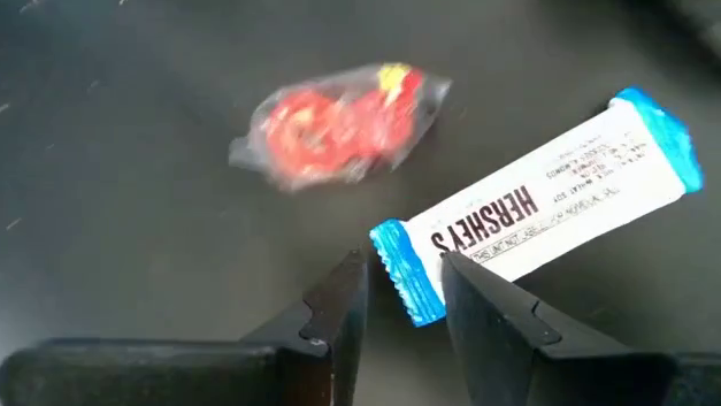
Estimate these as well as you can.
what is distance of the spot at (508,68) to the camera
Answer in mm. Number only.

118

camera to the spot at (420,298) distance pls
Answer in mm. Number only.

111

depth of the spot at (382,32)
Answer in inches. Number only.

5.0

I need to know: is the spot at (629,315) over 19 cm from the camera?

No

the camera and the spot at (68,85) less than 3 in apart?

No

